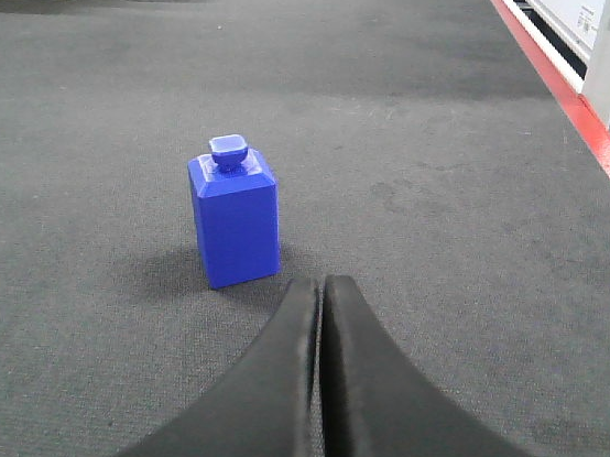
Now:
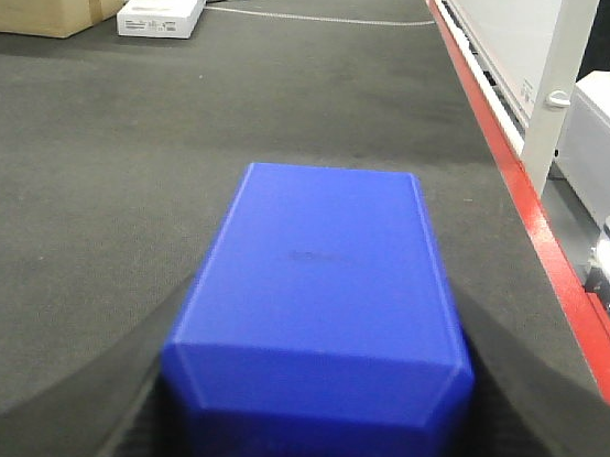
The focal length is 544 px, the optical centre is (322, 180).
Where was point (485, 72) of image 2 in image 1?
[530, 13]
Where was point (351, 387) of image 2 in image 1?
out of view
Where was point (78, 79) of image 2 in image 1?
[90, 32]
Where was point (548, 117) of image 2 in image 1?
out of view
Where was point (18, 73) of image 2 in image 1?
[27, 28]
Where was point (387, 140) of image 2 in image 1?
[426, 79]
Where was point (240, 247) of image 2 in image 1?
moved
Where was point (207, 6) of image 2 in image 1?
out of view
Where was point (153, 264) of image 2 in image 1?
[162, 202]
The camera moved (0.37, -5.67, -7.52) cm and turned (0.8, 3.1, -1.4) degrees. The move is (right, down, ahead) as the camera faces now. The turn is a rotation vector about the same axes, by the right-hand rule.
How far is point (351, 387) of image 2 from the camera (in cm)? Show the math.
Same point in image 1: out of view, so can't triangulate
Depth ≈ 8.0 cm
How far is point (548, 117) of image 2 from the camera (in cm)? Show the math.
Same point in image 1: out of view, so can't triangulate
Depth ≈ 68.9 cm
